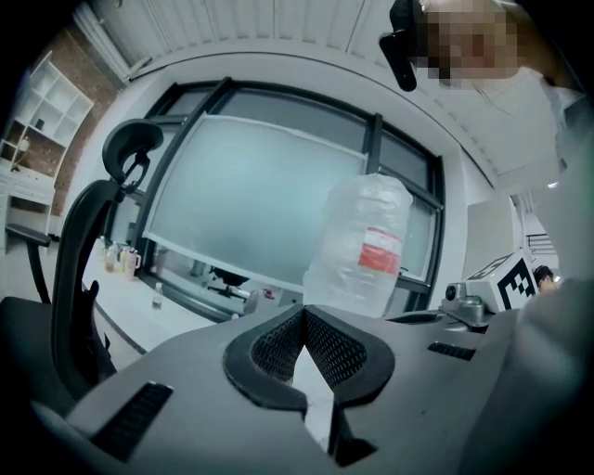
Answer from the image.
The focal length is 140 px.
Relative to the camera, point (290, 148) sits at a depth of 980 mm.
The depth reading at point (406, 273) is 987 mm.
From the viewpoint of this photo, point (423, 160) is 1156 mm away.
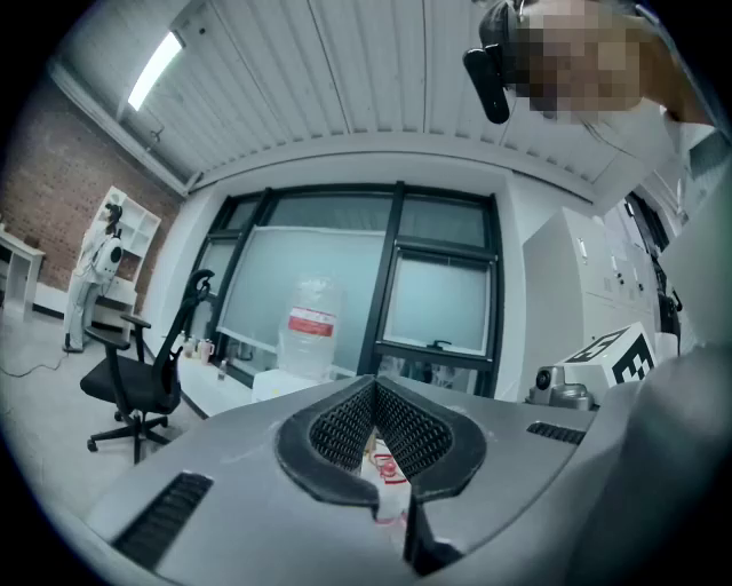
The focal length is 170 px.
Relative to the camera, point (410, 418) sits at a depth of 73 mm.
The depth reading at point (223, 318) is 1536 mm.
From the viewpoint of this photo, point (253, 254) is 1664 mm away.
